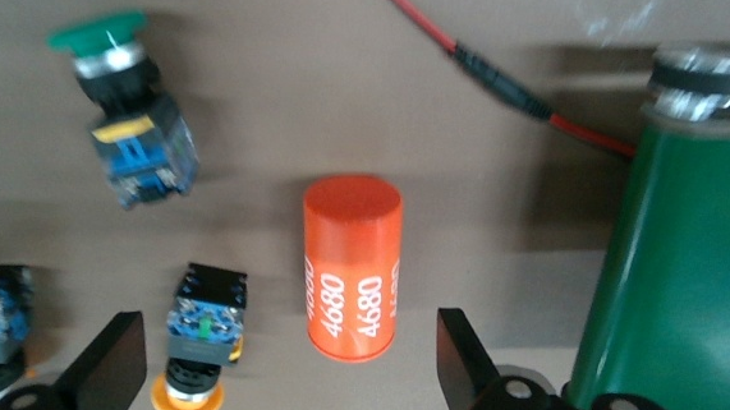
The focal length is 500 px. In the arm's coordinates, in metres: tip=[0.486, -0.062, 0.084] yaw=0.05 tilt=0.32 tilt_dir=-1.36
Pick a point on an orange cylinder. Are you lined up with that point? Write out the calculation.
Orange cylinder: at (353, 211)
Spot straight below the gripper: (293, 182)
Error right in the image ≈ 0.027 m
Error up in the image ≈ 0.004 m
Image right, in the arm's axes = (cos(yaw), sin(yaw)) = (cos(0.05), sin(0.05)) = (0.999, 0.050)
Image up, in the arm's axes = (-sin(yaw), cos(yaw)) = (-0.050, 0.999)
Move = error right × image right + error up × image up = 0.027 × (0.999, 0.050) + 0.004 × (-0.050, 0.999) = (0.027, 0.005) m
New position = tip + move = (0.486, -0.062) + (0.027, 0.005) = (0.513, -0.057) m
Distance to move = √(0.027² + 0.005²) = 0.027 m
Lined up (within 0.02 m)? 0.027 ≥ 0.02, so no
